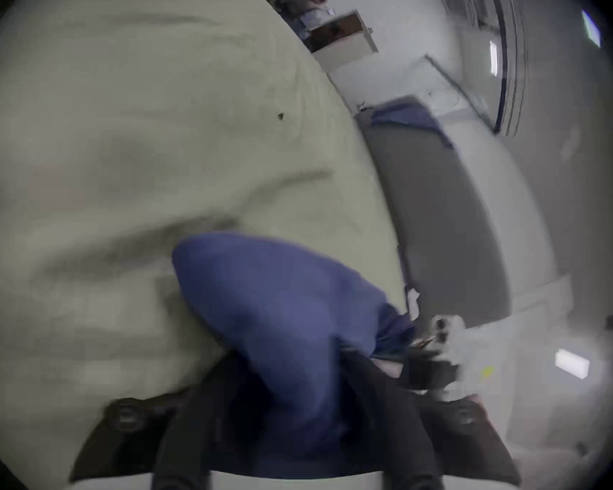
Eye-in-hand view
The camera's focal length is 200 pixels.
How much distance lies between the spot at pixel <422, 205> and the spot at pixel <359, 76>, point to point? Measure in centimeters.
745.9

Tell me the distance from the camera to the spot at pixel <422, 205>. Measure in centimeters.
89.3

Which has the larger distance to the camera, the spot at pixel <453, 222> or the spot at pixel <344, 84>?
spot at pixel <344, 84>

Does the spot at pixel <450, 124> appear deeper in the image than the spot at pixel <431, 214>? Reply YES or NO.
YES

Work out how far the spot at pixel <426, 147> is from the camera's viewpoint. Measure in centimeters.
92.5

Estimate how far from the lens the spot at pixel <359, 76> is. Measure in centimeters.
546.9

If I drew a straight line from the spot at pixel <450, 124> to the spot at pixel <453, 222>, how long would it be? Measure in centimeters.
800.0

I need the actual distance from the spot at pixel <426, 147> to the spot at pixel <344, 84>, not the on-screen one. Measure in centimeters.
721.3

